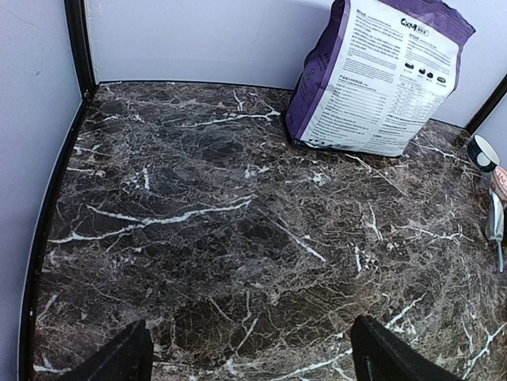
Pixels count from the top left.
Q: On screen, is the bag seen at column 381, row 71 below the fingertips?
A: no
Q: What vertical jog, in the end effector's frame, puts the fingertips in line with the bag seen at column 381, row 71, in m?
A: up 0.110
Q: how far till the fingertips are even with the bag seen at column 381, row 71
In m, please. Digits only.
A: 0.311
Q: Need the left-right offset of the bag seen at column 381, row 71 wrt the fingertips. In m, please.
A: right 0.188
